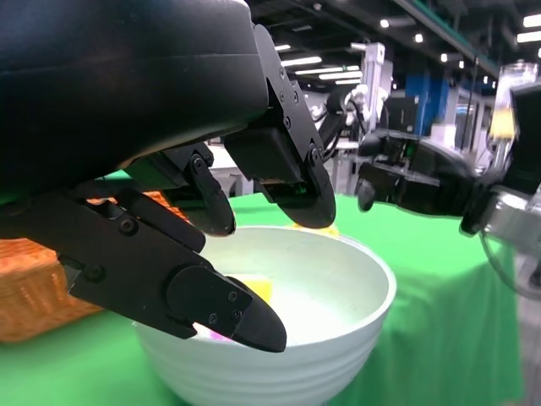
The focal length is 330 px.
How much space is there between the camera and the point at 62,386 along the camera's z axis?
0.857 ft

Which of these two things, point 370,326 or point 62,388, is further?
point 62,388

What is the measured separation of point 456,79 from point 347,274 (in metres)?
6.92

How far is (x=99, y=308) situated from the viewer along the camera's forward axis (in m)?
0.35

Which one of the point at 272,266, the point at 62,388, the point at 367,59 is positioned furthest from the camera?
the point at 367,59

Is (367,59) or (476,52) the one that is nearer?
(367,59)

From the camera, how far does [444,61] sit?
5.93 m

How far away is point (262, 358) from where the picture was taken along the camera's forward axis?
0.17 metres

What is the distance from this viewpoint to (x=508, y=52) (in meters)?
5.82

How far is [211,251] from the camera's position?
0.36 m

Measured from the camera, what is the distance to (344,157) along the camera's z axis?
3.12 meters

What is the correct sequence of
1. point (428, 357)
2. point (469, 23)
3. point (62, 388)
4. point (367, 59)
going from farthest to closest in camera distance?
point (469, 23) → point (367, 59) → point (428, 357) → point (62, 388)

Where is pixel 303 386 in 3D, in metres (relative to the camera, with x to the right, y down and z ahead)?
(0.015, 0.099, 0.180)

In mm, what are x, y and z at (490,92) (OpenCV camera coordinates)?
(3896, -2017, 5960)

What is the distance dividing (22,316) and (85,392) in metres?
0.11

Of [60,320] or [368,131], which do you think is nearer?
[60,320]

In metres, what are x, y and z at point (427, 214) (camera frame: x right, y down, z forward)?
(0.176, 0.012, 0.386)

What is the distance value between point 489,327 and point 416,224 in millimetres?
374

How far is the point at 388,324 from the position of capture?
1.175 ft

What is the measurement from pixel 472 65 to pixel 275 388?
7209mm

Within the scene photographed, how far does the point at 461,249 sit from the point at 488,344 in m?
0.28

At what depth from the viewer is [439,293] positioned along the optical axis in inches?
16.73

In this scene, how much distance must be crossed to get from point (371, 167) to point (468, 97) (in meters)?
6.88
